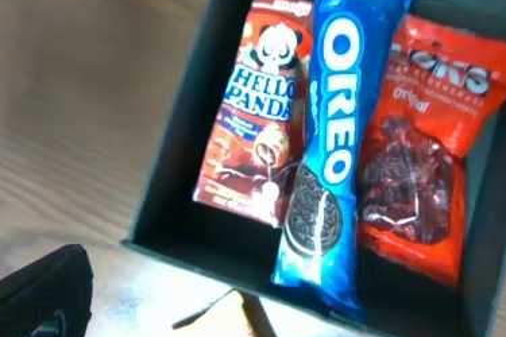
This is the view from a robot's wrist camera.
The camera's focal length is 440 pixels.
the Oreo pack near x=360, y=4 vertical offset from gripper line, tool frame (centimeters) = 2.9 up
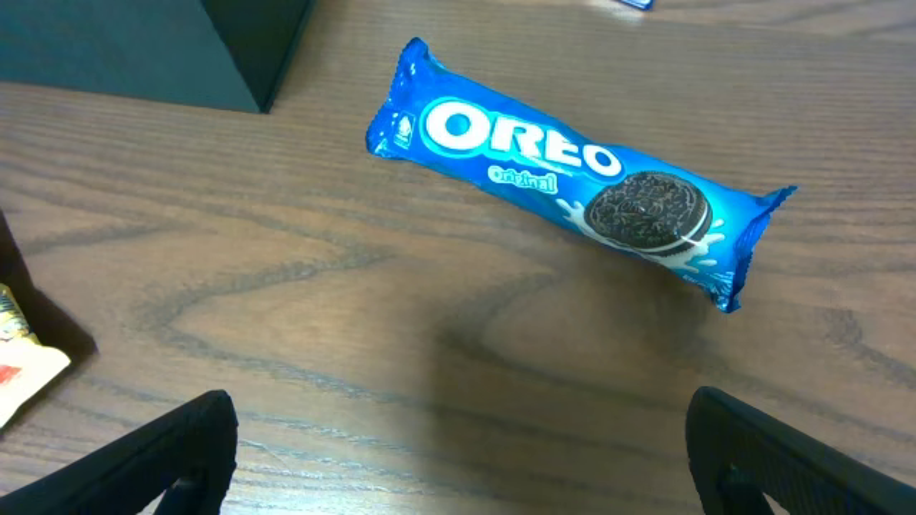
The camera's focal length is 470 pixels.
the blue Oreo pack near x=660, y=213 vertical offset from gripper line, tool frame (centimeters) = 0.9 up
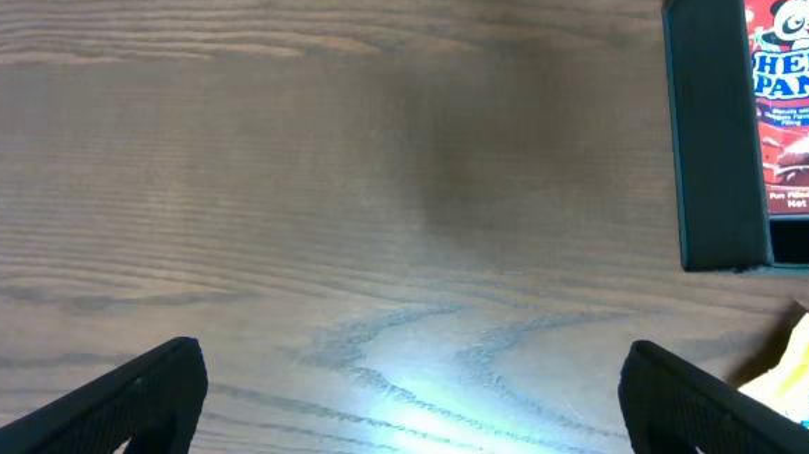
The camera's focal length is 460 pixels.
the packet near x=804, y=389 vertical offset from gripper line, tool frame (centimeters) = 12.9 down
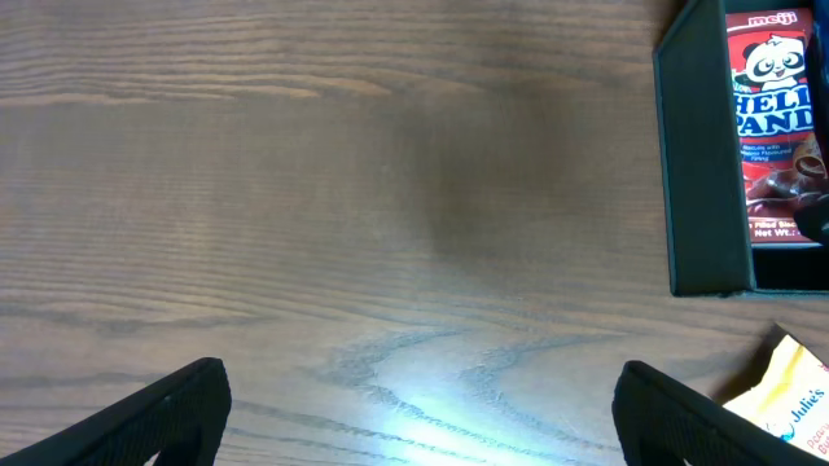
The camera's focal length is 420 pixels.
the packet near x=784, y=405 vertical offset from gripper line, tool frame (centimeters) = 12.9 down
